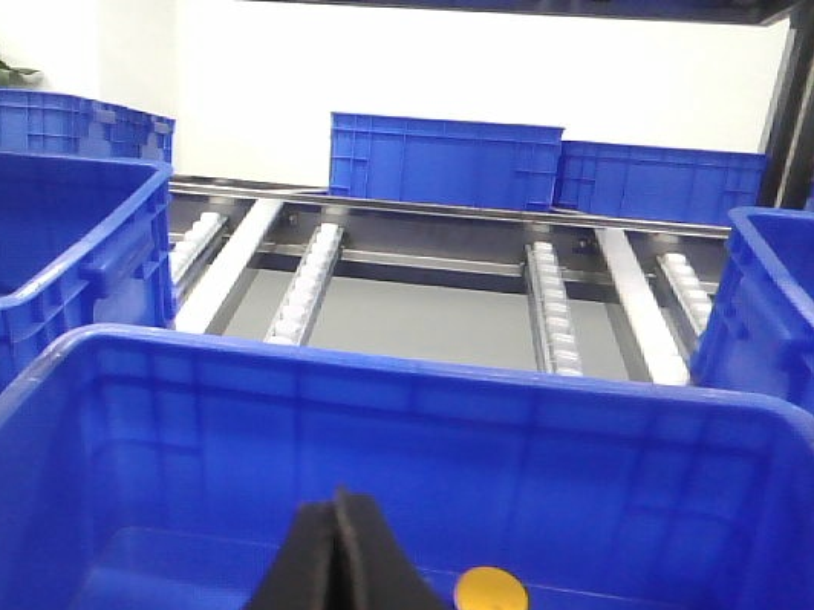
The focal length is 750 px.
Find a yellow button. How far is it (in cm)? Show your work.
Location: (490, 595)
Opposite edges: (455, 601), (528, 601)
Apparent size = 528 - 455 = 73 px
True size ~ 3.8 cm
Distance = focal length * true size / apparent size = 750 * 3.8 / 73 = 39.0 cm
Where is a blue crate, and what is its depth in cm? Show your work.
Location: (398, 159)
Opposite edges: (331, 154), (556, 169)
Apparent size = sqrt((556 - 331)**2 + (169 - 154)**2) = 225 px
True size ~ 42.5 cm
Distance = focal length * true size / apparent size = 750 * 42.5 / 225 = 141.7 cm
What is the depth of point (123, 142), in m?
1.62
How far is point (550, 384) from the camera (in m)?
0.43
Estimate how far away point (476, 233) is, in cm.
108.9
